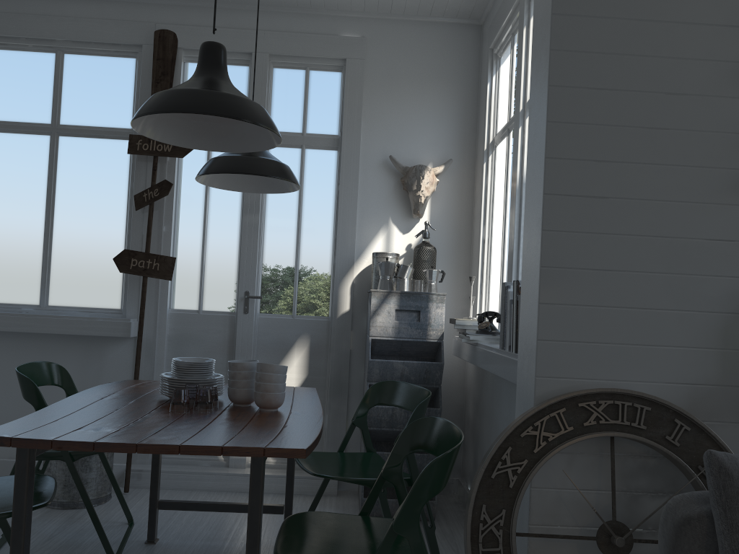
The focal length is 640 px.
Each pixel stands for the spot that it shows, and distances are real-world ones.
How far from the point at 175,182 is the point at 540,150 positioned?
3151 mm

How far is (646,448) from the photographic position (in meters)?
2.59

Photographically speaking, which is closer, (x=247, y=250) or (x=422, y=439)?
(x=422, y=439)

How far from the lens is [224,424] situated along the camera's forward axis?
98.9 inches

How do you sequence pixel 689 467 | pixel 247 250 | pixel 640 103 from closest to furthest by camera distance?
pixel 689 467 → pixel 640 103 → pixel 247 250

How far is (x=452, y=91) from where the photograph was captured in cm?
497

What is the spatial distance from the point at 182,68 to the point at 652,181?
12.2 ft

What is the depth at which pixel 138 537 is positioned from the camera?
371cm

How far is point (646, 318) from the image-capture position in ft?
8.53

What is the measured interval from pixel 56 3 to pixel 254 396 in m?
3.82

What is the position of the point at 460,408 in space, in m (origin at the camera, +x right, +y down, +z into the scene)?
(0.70, 0.92, 4.92)

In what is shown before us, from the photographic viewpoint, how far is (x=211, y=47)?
2.79 metres

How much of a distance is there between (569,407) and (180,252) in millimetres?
3374

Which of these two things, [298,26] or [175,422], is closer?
[175,422]

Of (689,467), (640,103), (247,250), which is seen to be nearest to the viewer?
(689,467)

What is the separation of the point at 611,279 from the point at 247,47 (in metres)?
3.51

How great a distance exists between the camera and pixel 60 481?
4.11 metres

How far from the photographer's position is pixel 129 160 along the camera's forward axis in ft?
16.2

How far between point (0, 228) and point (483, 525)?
4.29 meters

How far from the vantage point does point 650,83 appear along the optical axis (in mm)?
2623

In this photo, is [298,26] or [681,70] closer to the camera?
[681,70]

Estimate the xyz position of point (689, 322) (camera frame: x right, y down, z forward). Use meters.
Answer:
(1.30, 0.14, 2.60)

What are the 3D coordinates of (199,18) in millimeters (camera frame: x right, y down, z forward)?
(-1305, -2076, 4914)
